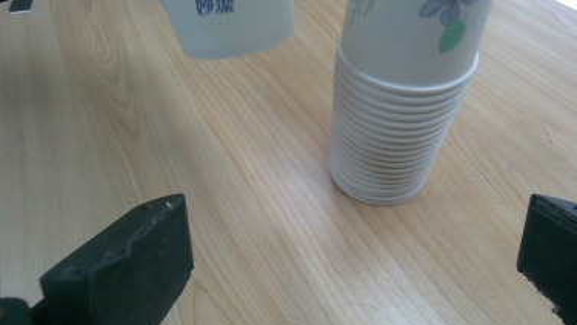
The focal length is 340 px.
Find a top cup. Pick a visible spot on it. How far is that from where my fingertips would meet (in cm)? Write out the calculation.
Where the fingertips would meet: pixel (350, 204), depth ~ 11.2 cm
Top cup: pixel (410, 40), depth ~ 13.7 cm
Forward = object depth - fingertip depth = 13.7 - 11.2 = 2.5 cm
Right of the fingertips ~ 2.7 cm
Down from the fingertips ~ -6.6 cm
Total distance = sqrt(forward**2 + right**2 + down**2) = sqrt(2.5**2 + 2.7**2 + (-6.6)**2) = 7.6 cm
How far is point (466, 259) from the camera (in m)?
0.21
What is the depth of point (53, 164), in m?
0.25
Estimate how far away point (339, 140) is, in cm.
20.7
